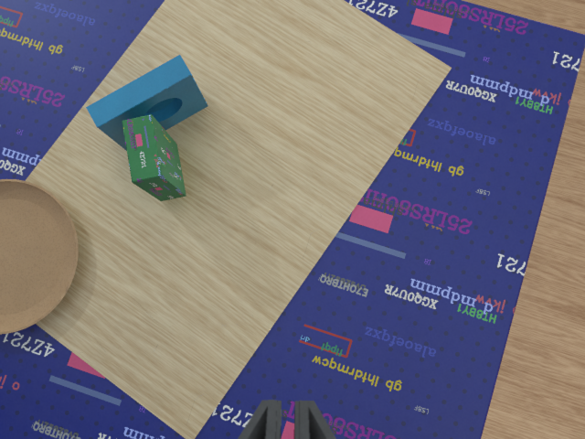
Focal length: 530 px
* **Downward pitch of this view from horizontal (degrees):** 81
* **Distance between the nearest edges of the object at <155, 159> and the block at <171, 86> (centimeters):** 1.0
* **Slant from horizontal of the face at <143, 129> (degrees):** 0
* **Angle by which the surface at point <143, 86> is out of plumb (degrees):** 90
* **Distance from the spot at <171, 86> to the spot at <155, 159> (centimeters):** 6.6
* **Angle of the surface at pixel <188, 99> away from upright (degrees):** 0
